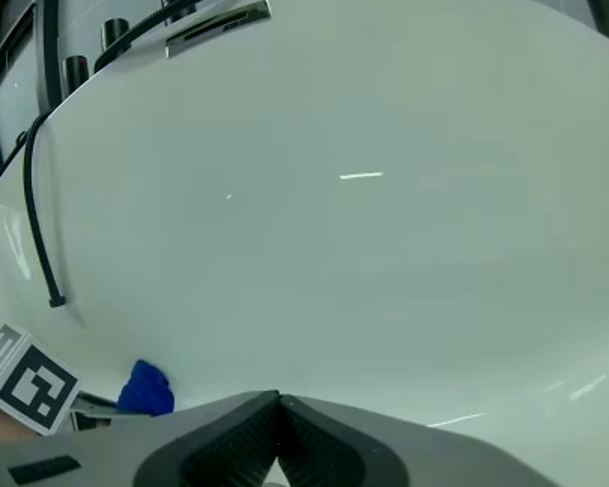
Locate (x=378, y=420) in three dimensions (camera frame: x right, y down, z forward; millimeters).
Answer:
(28, 62, 65)

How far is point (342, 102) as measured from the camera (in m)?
0.173

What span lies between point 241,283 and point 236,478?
15.5 cm

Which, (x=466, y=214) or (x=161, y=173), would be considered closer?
(x=466, y=214)

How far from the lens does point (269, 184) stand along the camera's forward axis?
0.609ft

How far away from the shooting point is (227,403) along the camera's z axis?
76 mm

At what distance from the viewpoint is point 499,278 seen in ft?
0.557

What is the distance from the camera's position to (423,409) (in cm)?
18.8

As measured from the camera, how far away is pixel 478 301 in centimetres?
17.4

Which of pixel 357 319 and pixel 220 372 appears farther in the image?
pixel 220 372

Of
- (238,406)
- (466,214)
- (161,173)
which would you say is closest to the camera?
(238,406)

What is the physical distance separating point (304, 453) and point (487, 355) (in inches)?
8.44

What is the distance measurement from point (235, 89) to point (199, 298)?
19.6cm

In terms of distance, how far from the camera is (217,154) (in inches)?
7.40

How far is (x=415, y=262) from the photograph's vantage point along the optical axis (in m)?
0.178

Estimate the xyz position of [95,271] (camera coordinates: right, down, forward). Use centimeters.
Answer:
(-26.0, 2.5, 21.8)

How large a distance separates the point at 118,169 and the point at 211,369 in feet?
0.797

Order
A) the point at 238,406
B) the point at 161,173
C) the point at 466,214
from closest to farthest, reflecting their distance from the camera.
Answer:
the point at 238,406, the point at 466,214, the point at 161,173

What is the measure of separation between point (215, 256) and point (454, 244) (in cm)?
20.7

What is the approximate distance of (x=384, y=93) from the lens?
16.9 centimetres

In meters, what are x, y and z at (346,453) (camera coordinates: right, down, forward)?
(0.014, 0.063, 0.051)

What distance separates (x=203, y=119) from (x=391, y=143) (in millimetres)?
160
